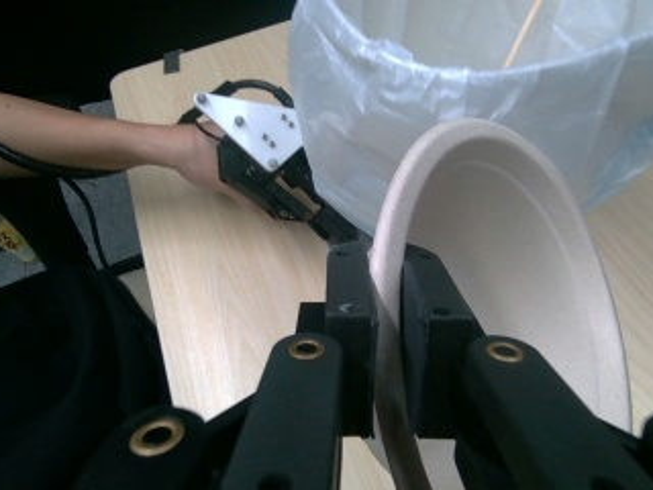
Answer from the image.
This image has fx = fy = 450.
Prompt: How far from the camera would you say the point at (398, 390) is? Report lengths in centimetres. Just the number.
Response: 8.5

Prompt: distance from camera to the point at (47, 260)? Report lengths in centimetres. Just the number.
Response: 65.0

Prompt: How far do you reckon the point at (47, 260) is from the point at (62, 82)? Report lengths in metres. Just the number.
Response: 0.836

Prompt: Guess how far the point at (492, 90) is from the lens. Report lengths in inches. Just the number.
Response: 7.2

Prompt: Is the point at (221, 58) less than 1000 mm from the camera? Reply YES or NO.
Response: YES

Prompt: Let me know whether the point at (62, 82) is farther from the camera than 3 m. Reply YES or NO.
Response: NO

